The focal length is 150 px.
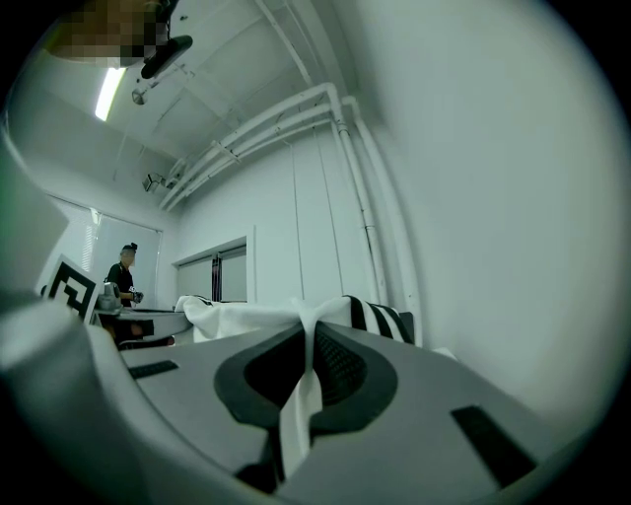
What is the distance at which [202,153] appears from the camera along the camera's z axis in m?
1.766

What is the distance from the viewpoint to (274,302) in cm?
116.9

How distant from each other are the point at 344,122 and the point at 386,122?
40.1 cm

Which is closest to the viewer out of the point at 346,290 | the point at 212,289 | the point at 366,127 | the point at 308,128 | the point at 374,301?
the point at 374,301

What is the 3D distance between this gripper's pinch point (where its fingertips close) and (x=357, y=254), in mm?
944

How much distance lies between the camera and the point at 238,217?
60.32 inches

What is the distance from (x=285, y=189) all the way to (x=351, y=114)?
3.382 ft

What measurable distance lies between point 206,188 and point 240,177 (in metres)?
0.872

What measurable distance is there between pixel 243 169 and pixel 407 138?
1850 mm

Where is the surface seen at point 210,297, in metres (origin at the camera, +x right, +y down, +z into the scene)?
(-1.395, 0.633, 1.681)

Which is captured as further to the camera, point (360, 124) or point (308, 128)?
point (308, 128)

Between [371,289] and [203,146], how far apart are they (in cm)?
298.6

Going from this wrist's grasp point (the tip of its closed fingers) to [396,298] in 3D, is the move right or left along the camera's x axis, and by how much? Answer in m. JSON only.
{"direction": "right", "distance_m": 0.528}

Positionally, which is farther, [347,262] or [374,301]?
[347,262]

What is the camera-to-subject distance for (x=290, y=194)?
1.315 m

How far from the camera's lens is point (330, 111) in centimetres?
117.8

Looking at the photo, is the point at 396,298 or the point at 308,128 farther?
the point at 308,128

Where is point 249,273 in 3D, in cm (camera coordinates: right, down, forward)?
(-60.4, 22.1, 128.7)

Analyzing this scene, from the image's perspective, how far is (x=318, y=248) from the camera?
1118mm

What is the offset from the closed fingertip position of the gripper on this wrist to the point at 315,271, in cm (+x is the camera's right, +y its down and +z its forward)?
(0.7, 11.1, 98.6)

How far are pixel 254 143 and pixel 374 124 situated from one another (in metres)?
1.256

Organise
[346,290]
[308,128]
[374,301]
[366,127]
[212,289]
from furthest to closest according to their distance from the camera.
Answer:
[212,289]
[308,128]
[366,127]
[346,290]
[374,301]

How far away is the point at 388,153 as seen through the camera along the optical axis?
3.415 feet

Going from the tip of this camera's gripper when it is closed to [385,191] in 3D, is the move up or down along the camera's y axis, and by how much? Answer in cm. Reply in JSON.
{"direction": "up", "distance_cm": 45.4}

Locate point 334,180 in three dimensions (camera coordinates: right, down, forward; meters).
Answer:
(0.156, -0.572, 1.171)

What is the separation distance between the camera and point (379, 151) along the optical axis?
1.074 metres

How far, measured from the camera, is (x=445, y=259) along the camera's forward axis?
771mm
